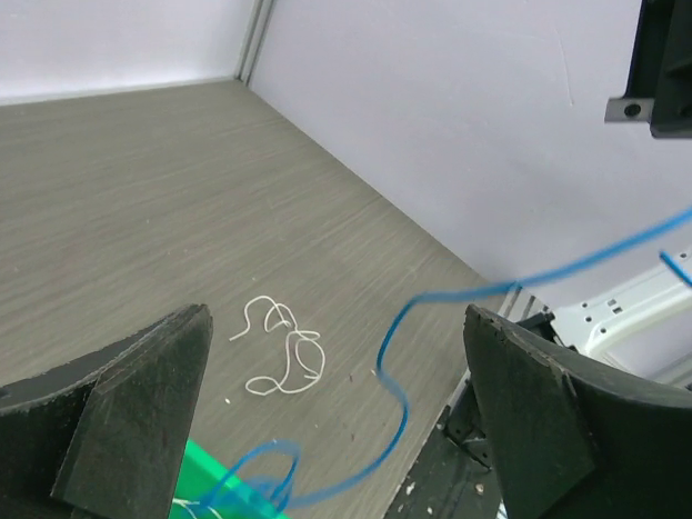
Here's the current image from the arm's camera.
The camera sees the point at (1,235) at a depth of 45.3 cm.
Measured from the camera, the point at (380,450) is 47.1 cm away.
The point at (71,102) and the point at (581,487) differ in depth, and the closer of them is the point at (581,487).
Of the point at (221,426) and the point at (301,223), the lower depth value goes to the point at (221,426).
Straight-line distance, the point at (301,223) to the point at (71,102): 38.6 cm.
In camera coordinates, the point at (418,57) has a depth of 76.3 cm.
